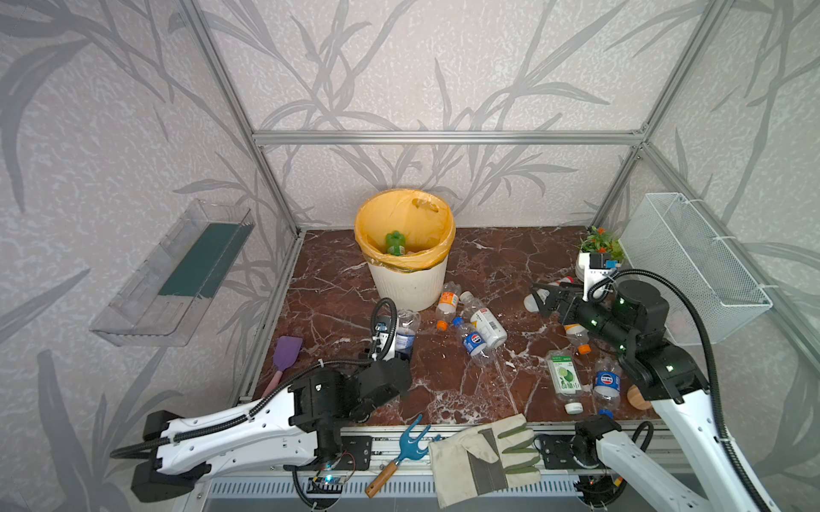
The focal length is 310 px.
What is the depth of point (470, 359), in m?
0.898
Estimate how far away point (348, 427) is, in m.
0.798
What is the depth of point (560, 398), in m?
0.828
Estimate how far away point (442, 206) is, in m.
0.887
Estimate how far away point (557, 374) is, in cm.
83.7
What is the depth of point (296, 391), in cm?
47.3
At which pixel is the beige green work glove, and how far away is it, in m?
(496, 456), 0.736 m
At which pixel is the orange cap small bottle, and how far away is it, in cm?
(445, 310), 98.4 cm
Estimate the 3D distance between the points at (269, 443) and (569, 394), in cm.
68.7
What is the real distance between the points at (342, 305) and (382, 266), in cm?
30.2
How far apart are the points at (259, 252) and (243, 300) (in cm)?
17.4
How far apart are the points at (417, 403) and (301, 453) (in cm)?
30.8
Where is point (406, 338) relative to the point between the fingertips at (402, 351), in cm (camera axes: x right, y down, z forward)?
1.3, -4.1, -4.6
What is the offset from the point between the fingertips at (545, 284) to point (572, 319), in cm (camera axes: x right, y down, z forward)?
2.2, 5.8, -8.3
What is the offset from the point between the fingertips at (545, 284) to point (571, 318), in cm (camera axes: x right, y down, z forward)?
1.7, 5.5, -8.8
